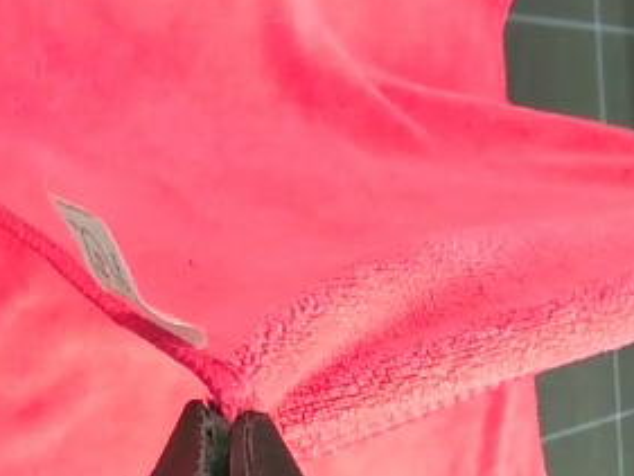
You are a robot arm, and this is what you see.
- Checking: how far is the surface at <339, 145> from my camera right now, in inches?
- 14.2in.
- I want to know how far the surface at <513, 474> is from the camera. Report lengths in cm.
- About 44.3cm from the camera.
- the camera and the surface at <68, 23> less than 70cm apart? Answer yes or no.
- Yes.
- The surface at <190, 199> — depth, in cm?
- Its depth is about 30.9cm.
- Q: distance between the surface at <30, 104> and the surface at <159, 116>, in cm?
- Straight line: 4.9cm.
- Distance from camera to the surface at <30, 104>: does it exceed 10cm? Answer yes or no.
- Yes.
